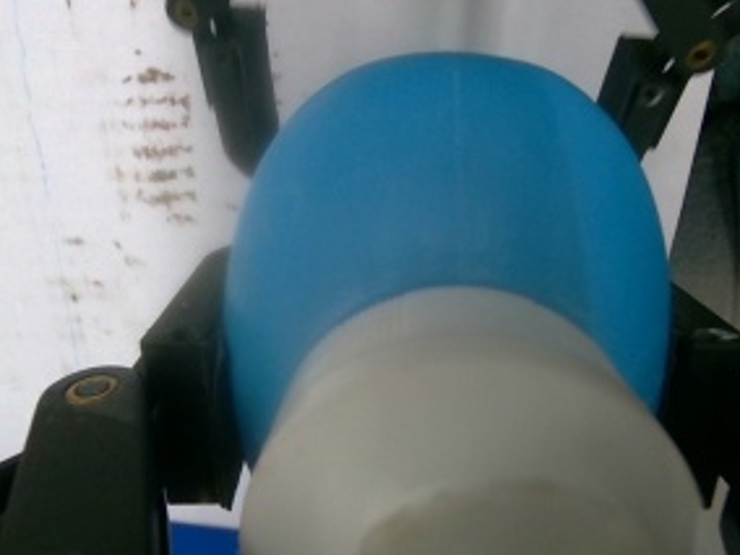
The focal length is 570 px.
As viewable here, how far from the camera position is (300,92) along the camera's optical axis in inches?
9.76

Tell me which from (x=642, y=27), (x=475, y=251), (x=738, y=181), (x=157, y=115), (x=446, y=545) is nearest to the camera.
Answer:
(x=446, y=545)

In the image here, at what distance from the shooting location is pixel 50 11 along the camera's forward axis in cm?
24.4

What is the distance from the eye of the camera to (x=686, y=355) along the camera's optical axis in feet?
0.256

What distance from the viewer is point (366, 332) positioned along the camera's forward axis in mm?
63

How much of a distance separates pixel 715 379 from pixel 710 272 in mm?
359

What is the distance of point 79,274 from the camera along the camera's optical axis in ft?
0.954

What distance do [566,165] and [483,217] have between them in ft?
0.049

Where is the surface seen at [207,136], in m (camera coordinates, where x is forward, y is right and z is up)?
(0.258, -0.075, 0.065)

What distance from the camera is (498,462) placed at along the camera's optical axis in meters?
0.048

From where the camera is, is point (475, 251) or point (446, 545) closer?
point (446, 545)

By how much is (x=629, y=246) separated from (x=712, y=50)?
0.228 ft

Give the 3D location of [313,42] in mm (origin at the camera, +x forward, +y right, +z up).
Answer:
(240, -24, 101)

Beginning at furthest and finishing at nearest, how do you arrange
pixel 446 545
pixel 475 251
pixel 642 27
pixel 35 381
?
pixel 35 381 → pixel 642 27 → pixel 475 251 → pixel 446 545

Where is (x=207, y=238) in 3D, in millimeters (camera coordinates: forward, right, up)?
(278, -80, 19)

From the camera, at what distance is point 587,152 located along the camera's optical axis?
7.8cm

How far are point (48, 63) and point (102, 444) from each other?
251 mm

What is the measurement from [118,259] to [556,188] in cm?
26.0

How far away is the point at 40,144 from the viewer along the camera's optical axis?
0.267m

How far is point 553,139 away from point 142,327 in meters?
0.269

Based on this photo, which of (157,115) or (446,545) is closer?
(446,545)

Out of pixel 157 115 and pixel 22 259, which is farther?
pixel 22 259

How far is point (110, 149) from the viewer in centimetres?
26.5
